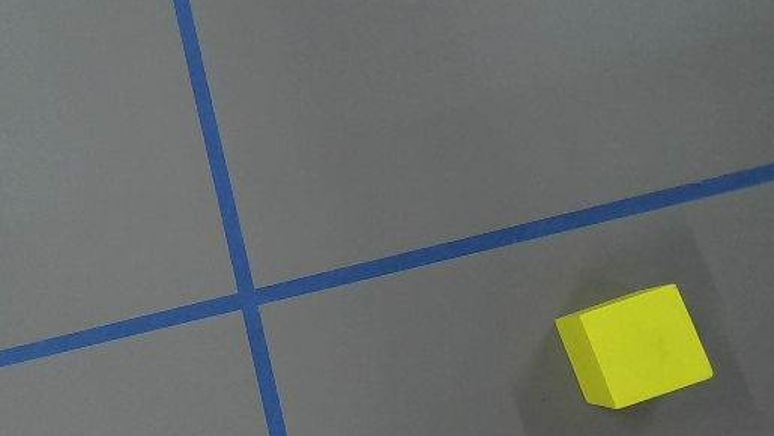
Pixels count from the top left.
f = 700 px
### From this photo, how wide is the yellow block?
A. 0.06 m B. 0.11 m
A.

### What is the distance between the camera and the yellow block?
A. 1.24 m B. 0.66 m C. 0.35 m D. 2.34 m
C.

